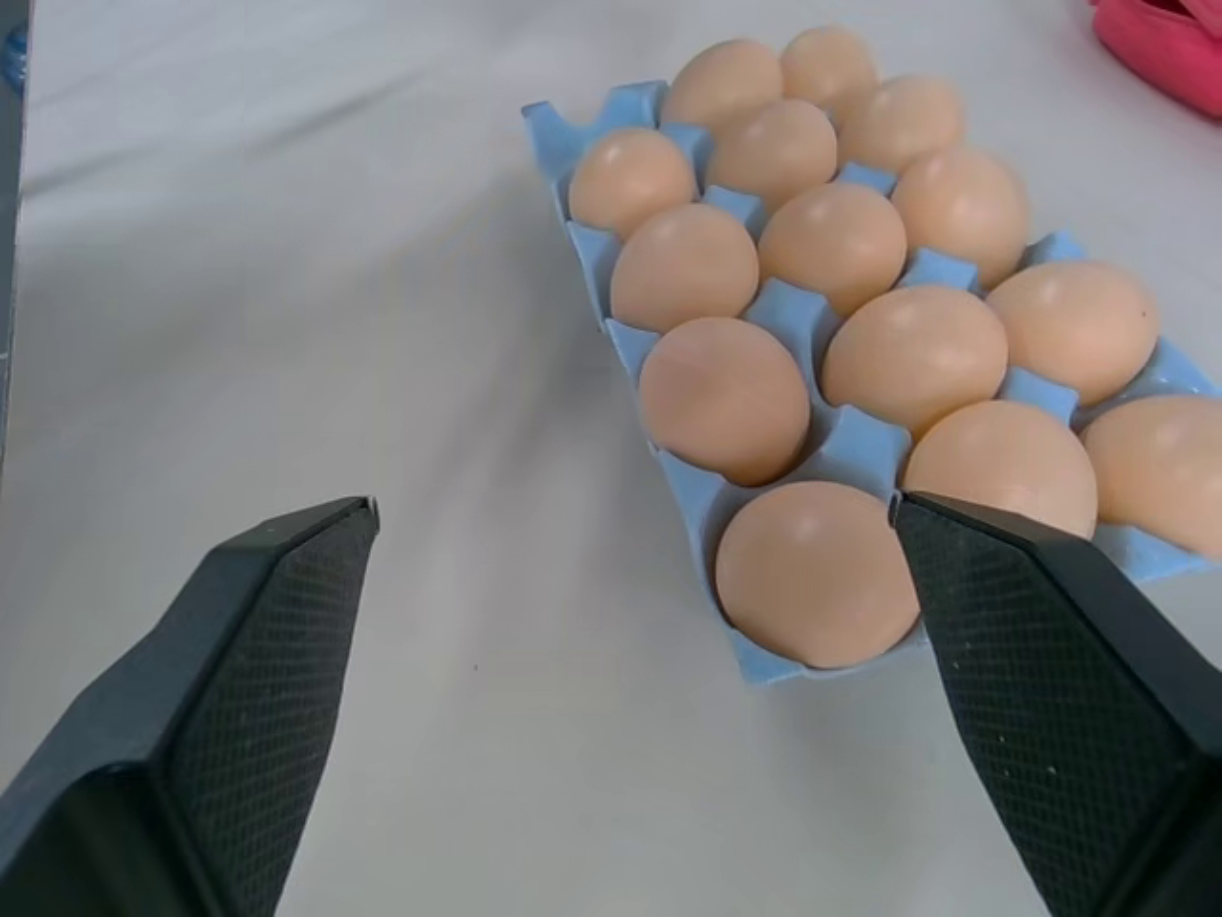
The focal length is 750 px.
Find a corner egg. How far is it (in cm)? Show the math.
Location: (634, 172)
Edges: (569, 213), (680, 149)
Size in the image = sqrt((680 - 569)^2 + (213 - 149)^2) = 128 px
Real size: about 3.9 cm
Depth = focal length * real size / size in the image = 750 * 3.9 / 128 = 22.9 cm
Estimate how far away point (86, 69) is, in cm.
37.9
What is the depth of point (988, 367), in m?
0.173
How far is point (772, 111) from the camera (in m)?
0.236
